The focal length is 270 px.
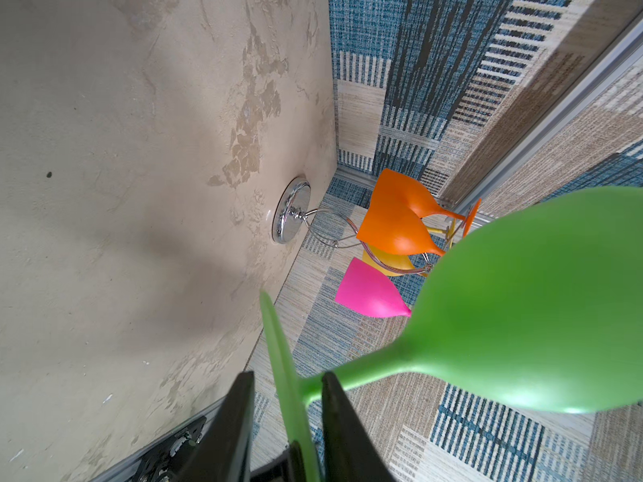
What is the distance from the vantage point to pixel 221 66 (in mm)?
262

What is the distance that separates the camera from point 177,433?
0.489 metres

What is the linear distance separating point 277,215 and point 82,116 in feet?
1.277

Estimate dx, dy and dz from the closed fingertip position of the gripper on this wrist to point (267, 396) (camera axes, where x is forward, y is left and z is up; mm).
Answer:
(717, 157, -391)

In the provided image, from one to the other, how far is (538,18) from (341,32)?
292 mm

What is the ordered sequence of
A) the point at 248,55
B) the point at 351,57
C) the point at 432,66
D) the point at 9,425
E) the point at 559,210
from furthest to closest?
the point at 351,57, the point at 432,66, the point at 248,55, the point at 9,425, the point at 559,210

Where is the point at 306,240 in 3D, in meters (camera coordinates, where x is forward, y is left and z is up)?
(0.922, 0.058, 0.003)

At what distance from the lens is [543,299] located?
102mm

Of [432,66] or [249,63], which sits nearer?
[249,63]

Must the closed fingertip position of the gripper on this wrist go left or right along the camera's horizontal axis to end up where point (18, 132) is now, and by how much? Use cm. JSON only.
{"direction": "left", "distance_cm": 16.3}

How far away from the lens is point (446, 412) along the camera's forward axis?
753 mm

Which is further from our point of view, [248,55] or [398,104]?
[398,104]

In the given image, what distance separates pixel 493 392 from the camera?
109 mm

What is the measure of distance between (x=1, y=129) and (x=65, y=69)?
48 millimetres

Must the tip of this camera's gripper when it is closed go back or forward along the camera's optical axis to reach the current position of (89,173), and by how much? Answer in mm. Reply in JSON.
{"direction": "forward", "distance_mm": 83}

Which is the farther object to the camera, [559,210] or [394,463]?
[394,463]

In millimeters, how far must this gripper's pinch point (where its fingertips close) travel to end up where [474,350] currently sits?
68

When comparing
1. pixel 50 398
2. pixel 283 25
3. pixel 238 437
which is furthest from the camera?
pixel 283 25

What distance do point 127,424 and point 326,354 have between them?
1.834 ft

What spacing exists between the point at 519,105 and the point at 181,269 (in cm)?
61.3

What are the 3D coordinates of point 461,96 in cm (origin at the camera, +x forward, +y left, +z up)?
(54.6, -26.3, 26.0)

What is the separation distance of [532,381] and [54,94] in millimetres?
269

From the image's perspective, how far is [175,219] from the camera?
280 mm

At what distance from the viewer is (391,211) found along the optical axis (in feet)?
1.449

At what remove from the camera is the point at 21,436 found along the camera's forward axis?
0.202 meters

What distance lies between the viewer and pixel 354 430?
70 mm

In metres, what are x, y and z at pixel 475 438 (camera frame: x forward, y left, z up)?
(0.733, -0.375, -0.458)
